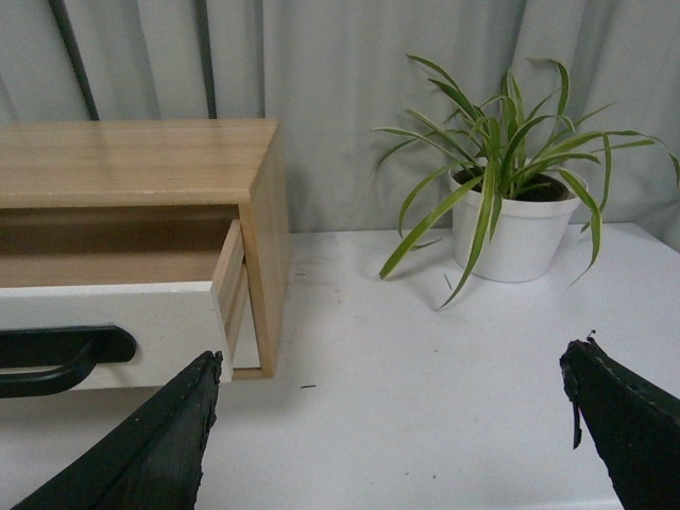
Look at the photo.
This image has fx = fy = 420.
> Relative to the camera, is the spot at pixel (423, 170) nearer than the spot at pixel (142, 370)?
No
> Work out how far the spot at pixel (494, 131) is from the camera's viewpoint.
That's 54.1 centimetres.
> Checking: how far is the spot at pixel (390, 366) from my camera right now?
Maybe 45.6 centimetres.
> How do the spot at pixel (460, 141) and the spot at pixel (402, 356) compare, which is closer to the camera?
The spot at pixel (402, 356).
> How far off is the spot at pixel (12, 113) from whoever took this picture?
I'd say 58.3 centimetres.
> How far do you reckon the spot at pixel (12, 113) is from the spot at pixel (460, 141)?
approx 63.4 centimetres
